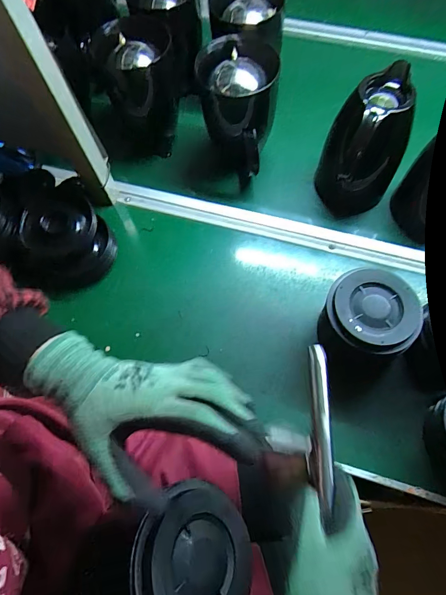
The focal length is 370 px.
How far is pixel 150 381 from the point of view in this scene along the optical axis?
11.70 inches

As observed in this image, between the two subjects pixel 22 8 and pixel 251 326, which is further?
pixel 251 326

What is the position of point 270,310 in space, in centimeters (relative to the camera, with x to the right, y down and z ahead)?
(7.6, 2.0, 59.1)

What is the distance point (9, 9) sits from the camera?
381 mm

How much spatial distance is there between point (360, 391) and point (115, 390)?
0.380 m

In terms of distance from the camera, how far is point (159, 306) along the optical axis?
617mm

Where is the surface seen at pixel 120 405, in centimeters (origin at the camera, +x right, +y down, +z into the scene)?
(-7.7, 8.1, 27.8)

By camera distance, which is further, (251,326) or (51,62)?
(251,326)

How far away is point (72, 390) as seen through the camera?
0.947ft

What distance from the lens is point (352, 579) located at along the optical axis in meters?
0.266

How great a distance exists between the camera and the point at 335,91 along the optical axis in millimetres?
821

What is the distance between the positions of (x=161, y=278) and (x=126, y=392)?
36.7cm

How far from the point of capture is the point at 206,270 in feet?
2.065

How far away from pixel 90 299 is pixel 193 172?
30.2 centimetres

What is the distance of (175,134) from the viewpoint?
72.9cm

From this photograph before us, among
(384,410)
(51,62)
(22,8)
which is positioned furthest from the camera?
(384,410)

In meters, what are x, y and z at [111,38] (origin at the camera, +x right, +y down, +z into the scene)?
(-0.179, -0.417, 0.595)

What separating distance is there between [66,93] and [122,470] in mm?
476

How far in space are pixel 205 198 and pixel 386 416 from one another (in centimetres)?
46.1

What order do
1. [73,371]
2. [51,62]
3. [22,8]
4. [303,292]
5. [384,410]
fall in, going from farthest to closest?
[303,292] → [384,410] → [51,62] → [22,8] → [73,371]

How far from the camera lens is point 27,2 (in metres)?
0.408

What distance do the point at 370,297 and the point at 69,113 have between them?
0.478 metres

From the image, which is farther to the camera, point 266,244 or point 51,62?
point 266,244
